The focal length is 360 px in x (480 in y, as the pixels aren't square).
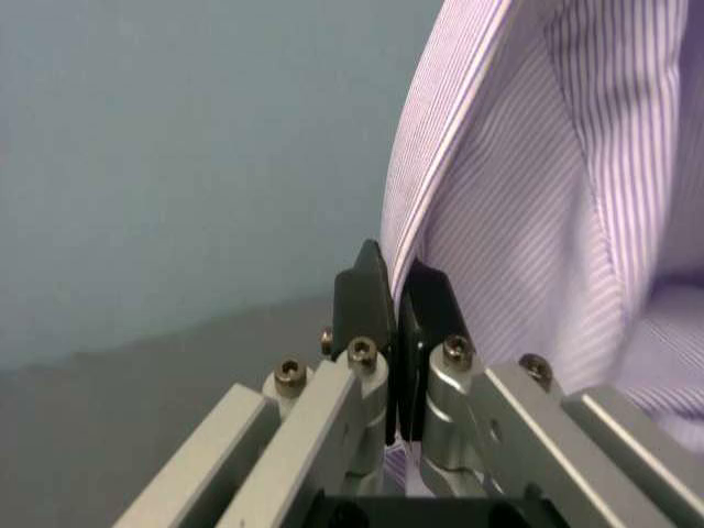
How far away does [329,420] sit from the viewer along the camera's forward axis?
7.2cm

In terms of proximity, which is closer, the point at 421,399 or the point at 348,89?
the point at 421,399

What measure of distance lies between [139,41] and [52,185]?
6.22 inches

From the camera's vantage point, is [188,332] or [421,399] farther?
[188,332]

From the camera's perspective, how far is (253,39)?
401 mm

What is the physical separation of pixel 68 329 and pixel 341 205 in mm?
358

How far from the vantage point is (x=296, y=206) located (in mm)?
454

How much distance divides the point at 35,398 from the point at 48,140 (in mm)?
207

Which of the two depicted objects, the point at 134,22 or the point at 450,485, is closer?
the point at 450,485

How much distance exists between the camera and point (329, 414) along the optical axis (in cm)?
7.3

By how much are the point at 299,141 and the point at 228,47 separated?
11.0 centimetres

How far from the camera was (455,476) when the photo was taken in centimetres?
9.8

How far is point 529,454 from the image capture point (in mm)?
69

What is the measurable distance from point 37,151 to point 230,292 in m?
0.235

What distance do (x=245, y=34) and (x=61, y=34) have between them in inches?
7.37

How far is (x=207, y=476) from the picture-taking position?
6.2 cm

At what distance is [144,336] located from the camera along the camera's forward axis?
17.86 inches

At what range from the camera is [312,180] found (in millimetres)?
451

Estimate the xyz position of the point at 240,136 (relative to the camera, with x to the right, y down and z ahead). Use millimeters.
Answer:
(-129, -116, 423)

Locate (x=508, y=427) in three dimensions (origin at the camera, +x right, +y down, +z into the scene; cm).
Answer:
(3.3, 2.5, 7.4)

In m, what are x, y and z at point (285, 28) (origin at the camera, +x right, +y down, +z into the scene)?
(-0.072, -0.205, 0.404)
